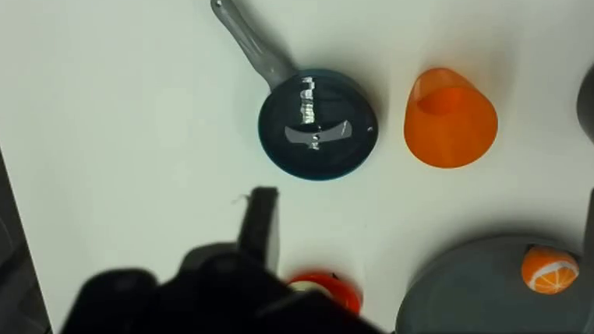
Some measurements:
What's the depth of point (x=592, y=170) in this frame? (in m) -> Approx. 0.58 m.
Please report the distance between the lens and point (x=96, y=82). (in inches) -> Approx. 23 in.
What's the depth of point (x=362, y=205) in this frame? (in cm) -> Approx. 63 cm.
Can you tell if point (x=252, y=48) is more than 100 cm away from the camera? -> No.
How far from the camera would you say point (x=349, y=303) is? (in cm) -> Approx. 68 cm.
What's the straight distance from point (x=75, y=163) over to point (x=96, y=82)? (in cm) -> Approx. 11 cm.
